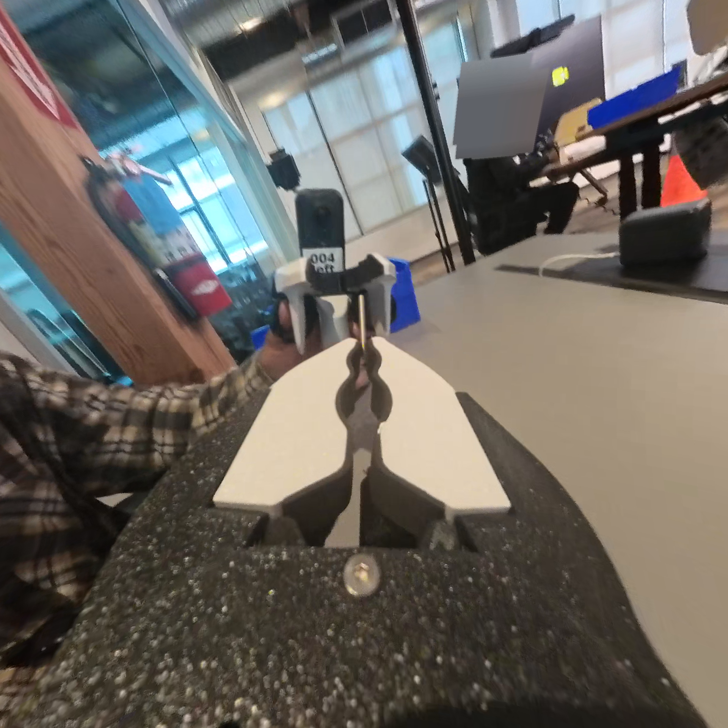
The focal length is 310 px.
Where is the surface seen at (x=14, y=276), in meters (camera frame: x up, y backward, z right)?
(0.999, -3.490, -3.993)

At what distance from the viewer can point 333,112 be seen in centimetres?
441.4

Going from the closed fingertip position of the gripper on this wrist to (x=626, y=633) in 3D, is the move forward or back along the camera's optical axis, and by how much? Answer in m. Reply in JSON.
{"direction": "back", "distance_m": 0.097}

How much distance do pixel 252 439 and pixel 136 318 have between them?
2.598ft

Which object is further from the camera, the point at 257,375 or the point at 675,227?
the point at 675,227

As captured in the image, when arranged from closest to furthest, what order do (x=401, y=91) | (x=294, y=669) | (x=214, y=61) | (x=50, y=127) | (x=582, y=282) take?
(x=294, y=669) < (x=582, y=282) < (x=50, y=127) < (x=214, y=61) < (x=401, y=91)

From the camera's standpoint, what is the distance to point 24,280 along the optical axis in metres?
3.551

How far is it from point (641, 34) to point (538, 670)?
7599 millimetres

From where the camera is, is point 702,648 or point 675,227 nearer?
point 702,648

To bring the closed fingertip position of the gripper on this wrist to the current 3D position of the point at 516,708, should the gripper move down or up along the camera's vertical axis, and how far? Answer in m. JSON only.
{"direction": "down", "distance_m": 0.051}

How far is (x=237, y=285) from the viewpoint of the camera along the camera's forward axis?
4.104 m

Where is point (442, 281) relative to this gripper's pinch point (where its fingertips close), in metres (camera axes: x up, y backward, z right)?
(0.181, -0.558, 0.180)

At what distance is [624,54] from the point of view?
4.470 metres

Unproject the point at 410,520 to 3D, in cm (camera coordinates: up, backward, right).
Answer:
(-3.6, -7.0, 1.1)

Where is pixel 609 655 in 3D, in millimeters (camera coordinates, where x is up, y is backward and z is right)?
(-40, -42, 34)

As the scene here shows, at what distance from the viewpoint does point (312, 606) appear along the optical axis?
0.149ft

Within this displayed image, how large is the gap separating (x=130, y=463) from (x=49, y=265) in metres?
0.576

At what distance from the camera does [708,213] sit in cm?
34.0

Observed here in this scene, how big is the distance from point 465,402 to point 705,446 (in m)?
0.191

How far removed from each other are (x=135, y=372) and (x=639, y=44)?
7.510 metres

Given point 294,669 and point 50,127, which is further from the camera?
point 50,127

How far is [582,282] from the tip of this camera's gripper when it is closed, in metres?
0.420

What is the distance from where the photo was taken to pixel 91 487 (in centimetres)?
35.0

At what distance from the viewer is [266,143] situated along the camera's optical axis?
4.428 meters

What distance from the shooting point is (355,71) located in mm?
4265

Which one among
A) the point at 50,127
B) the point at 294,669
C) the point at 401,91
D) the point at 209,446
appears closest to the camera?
the point at 294,669

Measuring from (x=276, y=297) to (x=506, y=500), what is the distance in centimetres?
21.4
